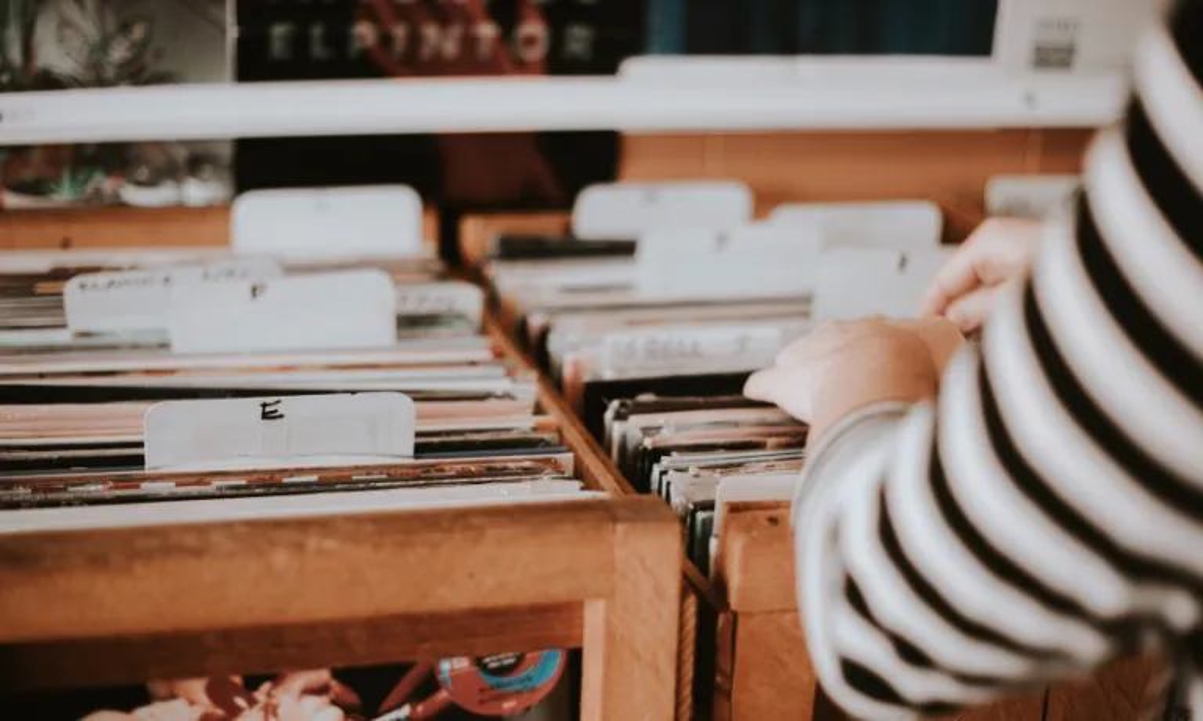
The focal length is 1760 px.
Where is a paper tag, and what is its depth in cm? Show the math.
Location: (279, 431)
Edges: (148, 438), (414, 425)
Size in the image = √((414 − 148)² + (438 − 425)²) = 266 px
True size ≈ 14.3 cm
Depth = focal length × true size ÷ size in the image = 1760 × 14.3 ÷ 266 = 94.6 cm
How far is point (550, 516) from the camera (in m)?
0.84
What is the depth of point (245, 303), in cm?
108.6
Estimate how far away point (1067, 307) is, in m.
0.68
